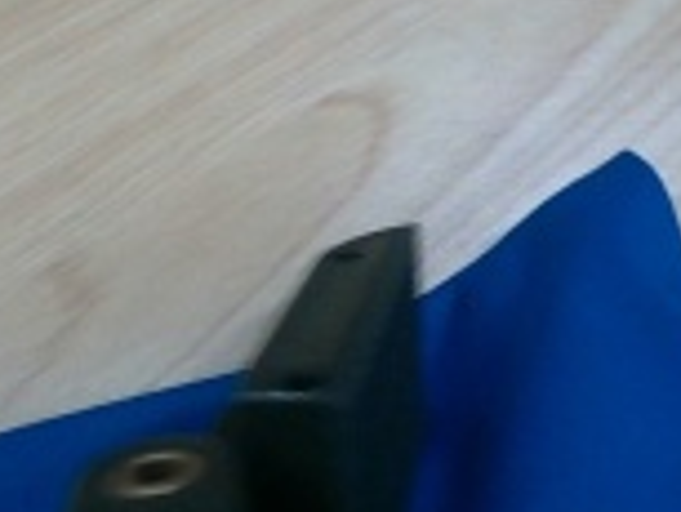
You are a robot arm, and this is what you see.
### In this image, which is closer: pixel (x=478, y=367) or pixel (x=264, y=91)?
pixel (x=478, y=367)

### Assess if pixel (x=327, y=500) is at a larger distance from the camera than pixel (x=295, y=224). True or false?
false

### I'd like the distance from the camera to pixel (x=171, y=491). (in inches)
2.8

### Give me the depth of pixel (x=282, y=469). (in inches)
2.9

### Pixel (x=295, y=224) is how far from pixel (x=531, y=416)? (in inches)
1.8

